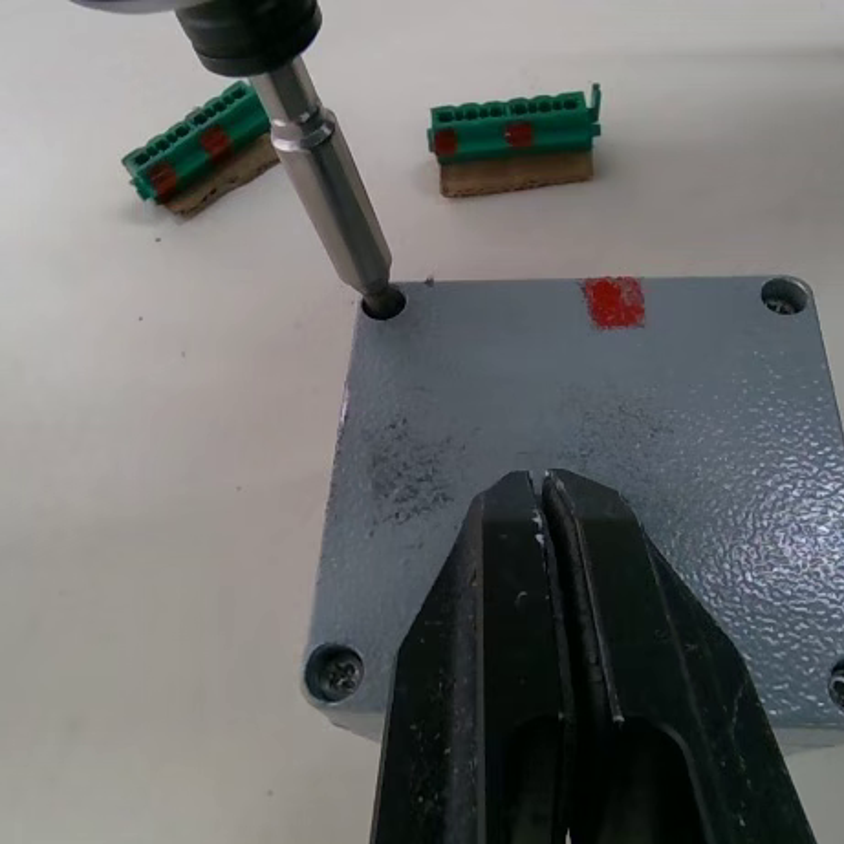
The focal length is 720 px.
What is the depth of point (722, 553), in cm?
9.5
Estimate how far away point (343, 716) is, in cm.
8.8
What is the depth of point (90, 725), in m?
0.136
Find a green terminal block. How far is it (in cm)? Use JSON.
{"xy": [218, 129], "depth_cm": 19.9}
